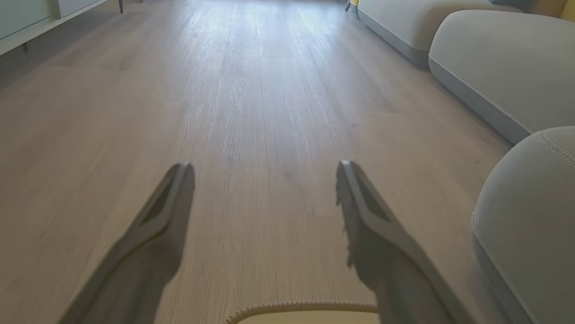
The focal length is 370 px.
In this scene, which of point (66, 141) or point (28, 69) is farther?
point (28, 69)

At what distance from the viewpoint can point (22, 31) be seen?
1293mm

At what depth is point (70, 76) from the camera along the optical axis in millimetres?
1422

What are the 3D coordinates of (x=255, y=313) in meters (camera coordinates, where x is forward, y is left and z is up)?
(0.474, 0.041, -0.189)

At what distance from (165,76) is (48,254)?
0.947 metres

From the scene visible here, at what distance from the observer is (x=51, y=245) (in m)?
0.729

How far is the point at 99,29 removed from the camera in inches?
78.20

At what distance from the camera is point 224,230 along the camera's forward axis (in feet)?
2.630

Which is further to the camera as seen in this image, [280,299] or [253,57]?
[253,57]

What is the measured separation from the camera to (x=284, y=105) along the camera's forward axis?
4.450ft

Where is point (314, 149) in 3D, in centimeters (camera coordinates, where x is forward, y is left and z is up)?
(111.8, -8.0, 3.9)

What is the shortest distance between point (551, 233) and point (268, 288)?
1.503 feet

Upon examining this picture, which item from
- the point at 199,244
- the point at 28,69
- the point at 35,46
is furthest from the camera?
the point at 35,46

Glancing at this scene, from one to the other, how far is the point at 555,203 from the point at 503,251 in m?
0.127

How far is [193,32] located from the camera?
6.853 ft

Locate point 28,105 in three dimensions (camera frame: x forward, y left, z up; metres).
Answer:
(1.192, 0.884, 0.192)

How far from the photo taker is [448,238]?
0.858 meters

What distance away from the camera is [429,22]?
5.540ft

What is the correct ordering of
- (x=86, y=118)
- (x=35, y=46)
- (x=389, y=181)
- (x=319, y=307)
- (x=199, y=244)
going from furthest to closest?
(x=35, y=46), (x=86, y=118), (x=389, y=181), (x=199, y=244), (x=319, y=307)

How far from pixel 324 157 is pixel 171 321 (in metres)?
0.621

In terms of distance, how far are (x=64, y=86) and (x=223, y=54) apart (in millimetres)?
731

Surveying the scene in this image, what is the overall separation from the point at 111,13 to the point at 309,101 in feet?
5.600
